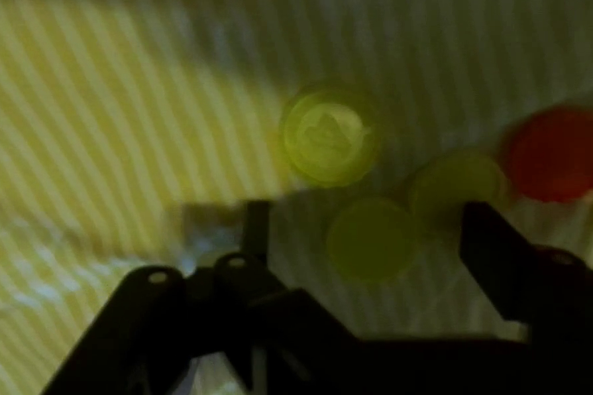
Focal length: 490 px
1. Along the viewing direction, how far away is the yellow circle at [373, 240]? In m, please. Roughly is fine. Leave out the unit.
0.16
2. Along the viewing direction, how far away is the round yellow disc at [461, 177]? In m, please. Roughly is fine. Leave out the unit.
0.15
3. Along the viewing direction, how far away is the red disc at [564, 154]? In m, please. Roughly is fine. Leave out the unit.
0.15
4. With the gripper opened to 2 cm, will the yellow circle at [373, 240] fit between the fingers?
no
